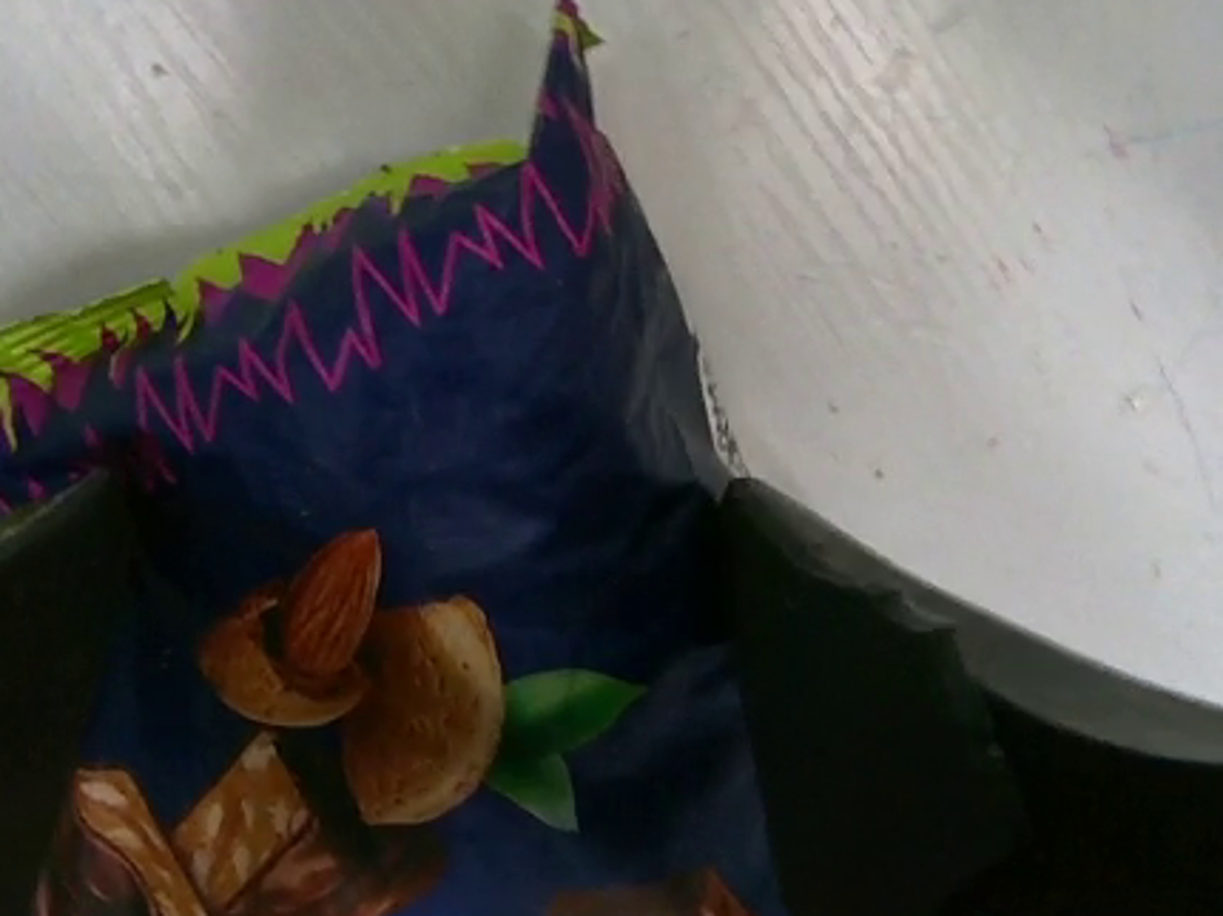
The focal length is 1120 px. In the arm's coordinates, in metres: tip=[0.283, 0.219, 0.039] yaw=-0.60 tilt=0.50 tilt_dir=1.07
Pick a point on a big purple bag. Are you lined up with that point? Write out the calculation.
Big purple bag: at (439, 362)
Going straight down, the gripper lands at: (420, 502)
Gap right in the image ≈ 0.004 m
Gap up in the image ≈ 0.026 m
Image right, in the arm's axes = (cos(yaw), sin(yaw)) = (cos(-0.60), sin(-0.60)) = (0.825, -0.565)
Image up, in the arm's axes = (-sin(yaw), cos(yaw)) = (0.565, 0.825)
Move = gap right × image right + gap up × image up = 0.004 × (0.825, -0.565) + 0.026 × (0.565, 0.825) = (0.018, 0.019) m
Goal = tip + move = (0.283, 0.219) + (0.018, 0.019) = (0.301, 0.238) m
Distance to move = √(0.018² + 0.019²) = 0.026 m
Lined up (within 0.02 m)? 0.026 ≥ 0.02, so no
